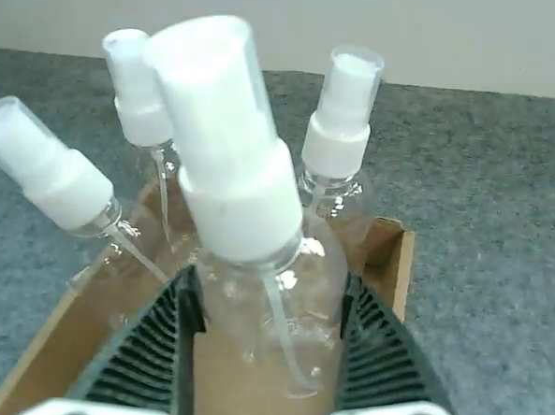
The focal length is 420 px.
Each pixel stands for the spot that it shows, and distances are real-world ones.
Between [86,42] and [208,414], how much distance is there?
35.5cm

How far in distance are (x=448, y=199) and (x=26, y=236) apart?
275 millimetres

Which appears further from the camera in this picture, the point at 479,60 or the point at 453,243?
the point at 479,60

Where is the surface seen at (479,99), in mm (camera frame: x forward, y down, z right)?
(342, -88, 164)

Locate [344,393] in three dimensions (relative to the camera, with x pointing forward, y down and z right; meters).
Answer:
(0.086, 0.038, 0.014)

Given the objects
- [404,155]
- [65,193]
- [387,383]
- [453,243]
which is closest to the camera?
[387,383]

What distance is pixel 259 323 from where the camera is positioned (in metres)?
0.115

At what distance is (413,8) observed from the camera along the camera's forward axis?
0.319m

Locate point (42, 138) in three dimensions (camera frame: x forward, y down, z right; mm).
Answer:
(126, -20, -70)

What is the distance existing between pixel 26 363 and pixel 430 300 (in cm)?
19.9

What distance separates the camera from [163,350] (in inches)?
3.64

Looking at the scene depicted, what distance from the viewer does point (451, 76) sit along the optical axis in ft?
1.153

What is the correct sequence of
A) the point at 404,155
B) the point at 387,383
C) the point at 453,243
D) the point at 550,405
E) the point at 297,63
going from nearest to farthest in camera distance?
the point at 387,383 < the point at 550,405 < the point at 453,243 < the point at 404,155 < the point at 297,63

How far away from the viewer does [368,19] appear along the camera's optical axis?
332 mm

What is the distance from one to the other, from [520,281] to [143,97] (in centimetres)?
22.1

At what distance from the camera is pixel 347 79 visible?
5.14 inches

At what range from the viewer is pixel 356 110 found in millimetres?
136

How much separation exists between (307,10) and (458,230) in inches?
8.16

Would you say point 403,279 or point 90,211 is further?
point 403,279

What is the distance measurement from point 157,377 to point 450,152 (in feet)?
0.908

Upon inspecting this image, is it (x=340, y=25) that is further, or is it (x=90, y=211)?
(x=340, y=25)

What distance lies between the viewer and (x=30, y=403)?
184 mm

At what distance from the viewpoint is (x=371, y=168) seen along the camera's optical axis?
0.300 metres
